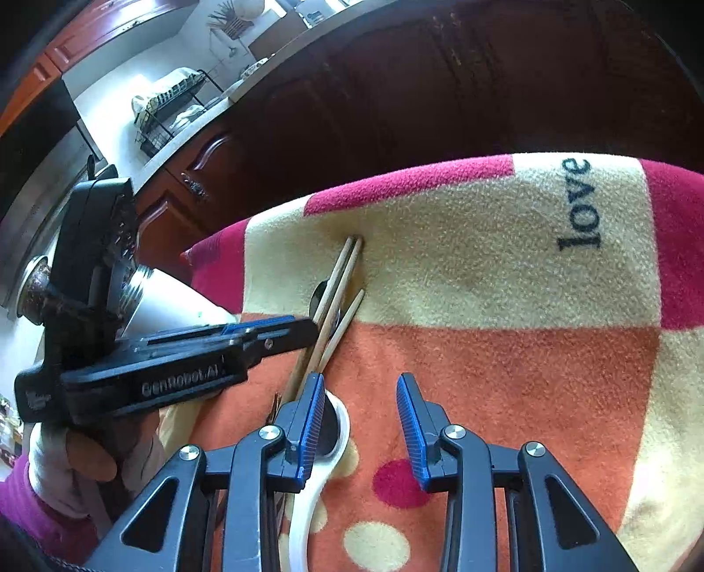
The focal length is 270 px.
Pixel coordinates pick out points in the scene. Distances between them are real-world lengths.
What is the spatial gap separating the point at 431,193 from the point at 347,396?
0.134m

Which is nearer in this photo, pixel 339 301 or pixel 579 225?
pixel 579 225

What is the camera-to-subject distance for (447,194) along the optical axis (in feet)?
0.461

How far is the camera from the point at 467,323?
0.139 meters

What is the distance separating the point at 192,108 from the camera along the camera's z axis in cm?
85.9

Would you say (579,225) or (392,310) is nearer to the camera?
(579,225)

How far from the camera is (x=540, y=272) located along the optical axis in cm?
11.2

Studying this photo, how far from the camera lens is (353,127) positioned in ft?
2.475

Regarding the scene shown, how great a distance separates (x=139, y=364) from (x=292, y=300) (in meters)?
0.163

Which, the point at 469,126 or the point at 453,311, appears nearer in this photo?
the point at 453,311

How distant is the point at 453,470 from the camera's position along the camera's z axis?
0.067 m

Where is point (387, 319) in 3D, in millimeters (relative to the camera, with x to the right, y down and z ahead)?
(21, 4, 174)

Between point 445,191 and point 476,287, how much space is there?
5.9cm

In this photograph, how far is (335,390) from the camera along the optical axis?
17.2cm

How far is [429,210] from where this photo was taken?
5.88 inches

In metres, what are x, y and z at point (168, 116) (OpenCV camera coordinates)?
(-0.957, -1.004, 0.862)

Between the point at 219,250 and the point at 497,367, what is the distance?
326 mm

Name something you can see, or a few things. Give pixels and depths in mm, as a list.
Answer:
- chopsticks [338, 282]: 186 mm
- white ceramic spoon [316, 493]: 129 mm
